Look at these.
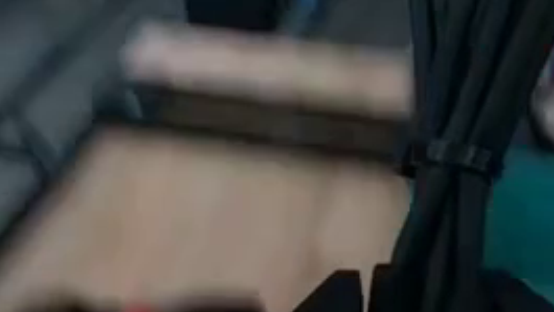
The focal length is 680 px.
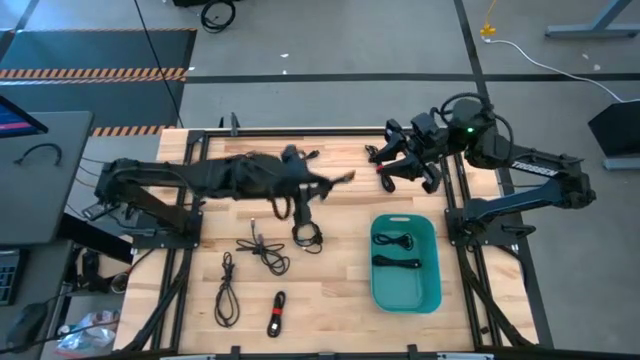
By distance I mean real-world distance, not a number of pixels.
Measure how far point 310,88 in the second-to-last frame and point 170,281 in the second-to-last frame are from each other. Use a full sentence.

Point 310,88 in the second-to-last frame and point 170,281 in the second-to-last frame sit about 27.8 cm from each other.

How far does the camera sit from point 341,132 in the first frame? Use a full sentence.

From the lens, point 341,132 in the first frame is about 68.1 cm away.

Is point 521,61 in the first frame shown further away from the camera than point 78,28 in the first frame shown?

No

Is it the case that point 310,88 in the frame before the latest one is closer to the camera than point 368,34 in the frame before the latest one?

Yes

